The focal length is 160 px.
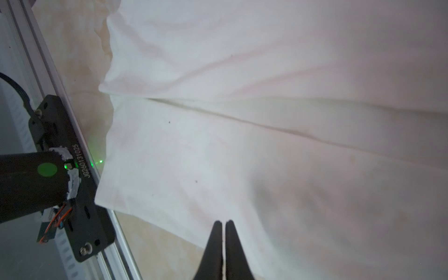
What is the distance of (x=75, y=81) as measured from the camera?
20.1 centimetres

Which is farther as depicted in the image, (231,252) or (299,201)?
(299,201)

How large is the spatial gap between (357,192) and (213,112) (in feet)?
0.380

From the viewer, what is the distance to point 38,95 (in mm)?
229

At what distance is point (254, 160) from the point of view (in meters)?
0.126

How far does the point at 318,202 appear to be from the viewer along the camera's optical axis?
0.367ft

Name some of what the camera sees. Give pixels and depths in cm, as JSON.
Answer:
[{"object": "cloth", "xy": [242, 145], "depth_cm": 12.8}]

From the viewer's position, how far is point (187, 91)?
143 millimetres

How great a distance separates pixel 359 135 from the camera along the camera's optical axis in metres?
0.102

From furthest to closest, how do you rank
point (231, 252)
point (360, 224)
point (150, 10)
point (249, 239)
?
point (150, 10) > point (249, 239) > point (360, 224) > point (231, 252)

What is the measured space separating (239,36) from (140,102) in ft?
0.373

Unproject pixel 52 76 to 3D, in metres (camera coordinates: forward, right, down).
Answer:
(0.218, -0.236, -0.081)

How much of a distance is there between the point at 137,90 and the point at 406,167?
0.221 metres

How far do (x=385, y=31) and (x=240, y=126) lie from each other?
0.105m

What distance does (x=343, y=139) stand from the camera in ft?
0.345

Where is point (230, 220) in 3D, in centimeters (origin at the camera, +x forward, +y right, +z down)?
(9.0, 0.4, 4.3)

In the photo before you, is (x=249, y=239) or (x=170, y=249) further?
(x=170, y=249)

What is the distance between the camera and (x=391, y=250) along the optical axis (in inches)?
3.90
